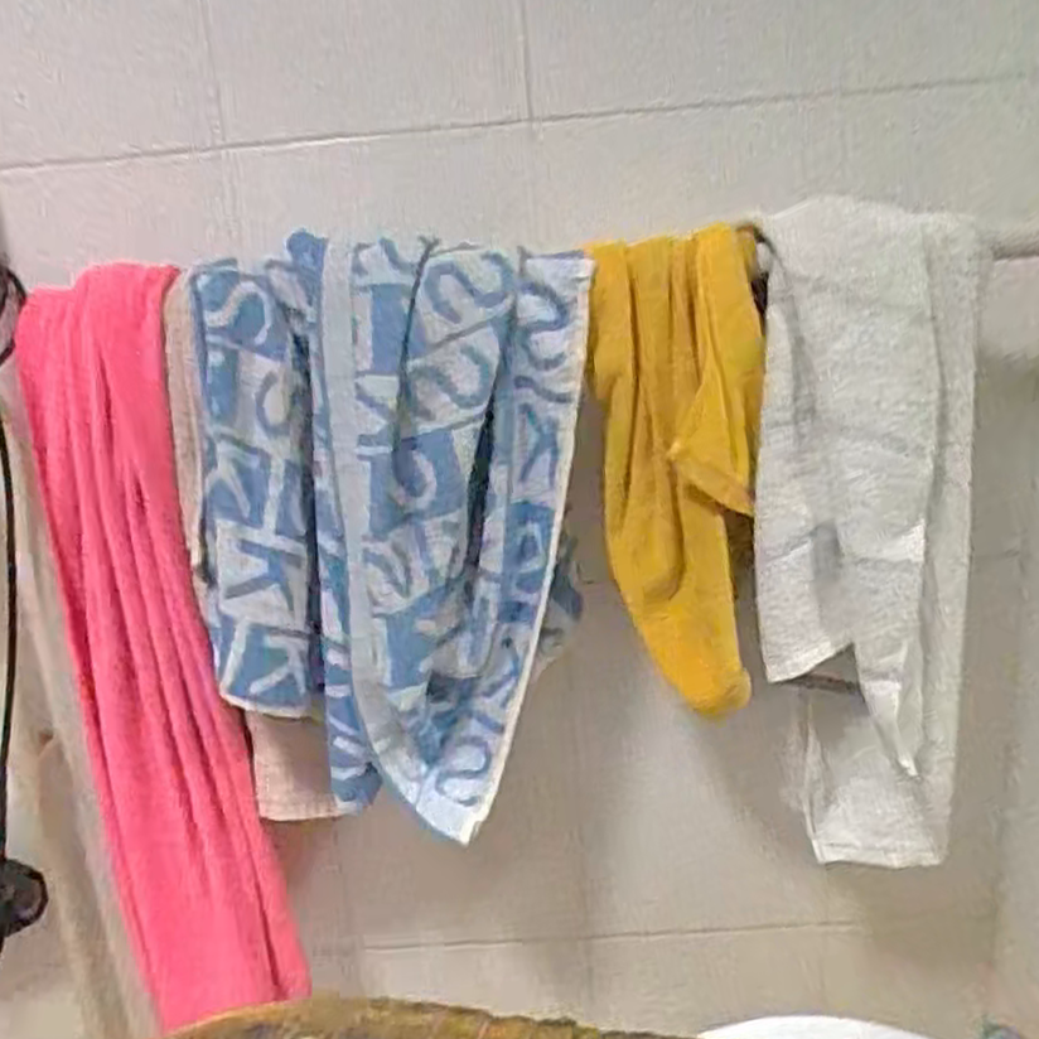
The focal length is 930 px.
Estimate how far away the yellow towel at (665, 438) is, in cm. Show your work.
Opposite edges: (706, 226), (706, 715)
Real span ≈ 35.8 cm
Span in the image = 715 − 226 = 489 px
Depth = focal length × real span ÷ span in the image = 930 × 35.8 ÷ 489 = 68.1 cm
